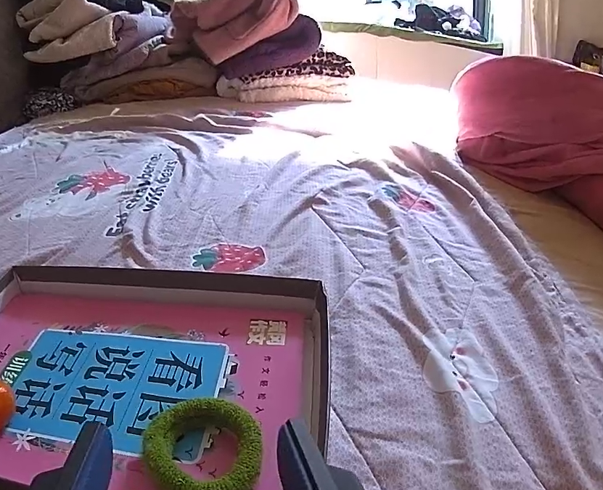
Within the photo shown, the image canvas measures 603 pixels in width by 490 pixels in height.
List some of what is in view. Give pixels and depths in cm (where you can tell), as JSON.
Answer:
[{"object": "green fuzzy ring", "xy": [203, 452]}, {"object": "shallow brown box", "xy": [323, 347], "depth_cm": 31.2}]

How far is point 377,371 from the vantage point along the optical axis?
32.5 cm

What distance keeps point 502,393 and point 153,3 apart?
5.034 ft

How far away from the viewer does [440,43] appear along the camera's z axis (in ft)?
8.356

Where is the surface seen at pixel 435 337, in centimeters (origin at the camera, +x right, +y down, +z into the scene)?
(11.3, 7.2, 35.4)

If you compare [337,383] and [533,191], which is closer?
[337,383]

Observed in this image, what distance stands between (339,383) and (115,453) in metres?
0.165

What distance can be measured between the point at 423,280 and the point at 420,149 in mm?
341

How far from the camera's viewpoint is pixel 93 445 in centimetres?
8.9

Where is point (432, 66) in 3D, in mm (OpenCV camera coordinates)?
(880, -1144, 2617)

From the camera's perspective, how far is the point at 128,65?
3.809ft

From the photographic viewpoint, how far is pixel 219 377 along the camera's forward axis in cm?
30.4

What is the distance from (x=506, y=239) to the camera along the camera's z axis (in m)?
0.479

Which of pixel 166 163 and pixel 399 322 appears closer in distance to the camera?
pixel 399 322

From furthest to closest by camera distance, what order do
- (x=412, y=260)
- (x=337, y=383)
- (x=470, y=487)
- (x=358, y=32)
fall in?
(x=358, y=32)
(x=412, y=260)
(x=337, y=383)
(x=470, y=487)

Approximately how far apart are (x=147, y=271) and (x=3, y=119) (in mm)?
1056

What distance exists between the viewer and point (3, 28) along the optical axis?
104.0 centimetres

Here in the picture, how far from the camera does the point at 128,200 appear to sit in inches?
21.74
